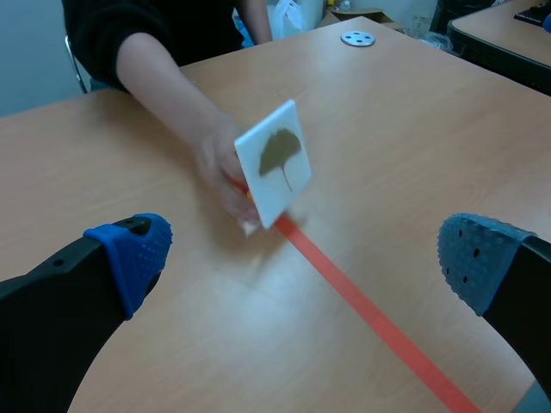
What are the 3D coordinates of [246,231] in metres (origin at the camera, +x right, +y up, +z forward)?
(-0.037, -0.021, 0.393)

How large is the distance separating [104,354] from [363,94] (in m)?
0.554

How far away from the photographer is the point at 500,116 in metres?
0.581

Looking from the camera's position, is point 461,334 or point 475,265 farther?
point 461,334

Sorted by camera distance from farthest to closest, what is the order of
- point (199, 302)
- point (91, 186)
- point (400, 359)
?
point (91, 186), point (199, 302), point (400, 359)

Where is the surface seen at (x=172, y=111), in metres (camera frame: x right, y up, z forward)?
(-0.132, 0.127, 0.421)

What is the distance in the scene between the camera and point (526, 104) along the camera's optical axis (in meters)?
0.611

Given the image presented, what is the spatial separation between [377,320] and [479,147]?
0.353m

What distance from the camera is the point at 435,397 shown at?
28.4cm

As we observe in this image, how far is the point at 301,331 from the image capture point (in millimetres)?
317

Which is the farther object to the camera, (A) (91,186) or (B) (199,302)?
(A) (91,186)

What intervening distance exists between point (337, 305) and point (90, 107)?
0.497 metres

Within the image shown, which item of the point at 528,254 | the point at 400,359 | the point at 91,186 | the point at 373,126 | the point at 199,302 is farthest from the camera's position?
the point at 373,126

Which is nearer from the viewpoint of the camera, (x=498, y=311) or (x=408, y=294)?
(x=498, y=311)

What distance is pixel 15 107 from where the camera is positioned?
87.8 centimetres

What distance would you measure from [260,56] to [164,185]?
1.316ft

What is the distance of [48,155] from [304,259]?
38.3 cm

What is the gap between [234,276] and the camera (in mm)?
353

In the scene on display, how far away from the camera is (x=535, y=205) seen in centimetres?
44.0

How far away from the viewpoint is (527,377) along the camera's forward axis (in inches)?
11.73

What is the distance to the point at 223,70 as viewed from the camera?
648 mm

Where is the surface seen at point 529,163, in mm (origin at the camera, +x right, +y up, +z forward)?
(375, 75, 499)

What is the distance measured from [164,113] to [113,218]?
14.7cm
